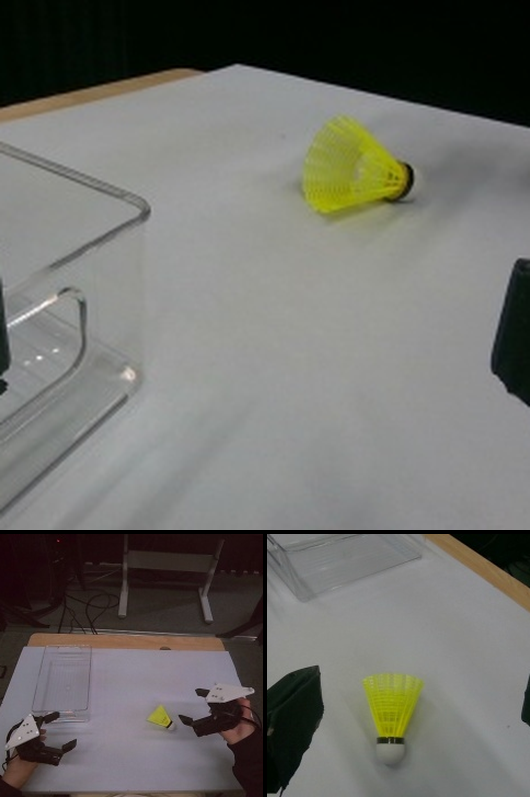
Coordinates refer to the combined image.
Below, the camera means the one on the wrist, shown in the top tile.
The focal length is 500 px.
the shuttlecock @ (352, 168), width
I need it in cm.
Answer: 6.0
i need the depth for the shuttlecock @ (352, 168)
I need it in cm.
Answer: 32.4
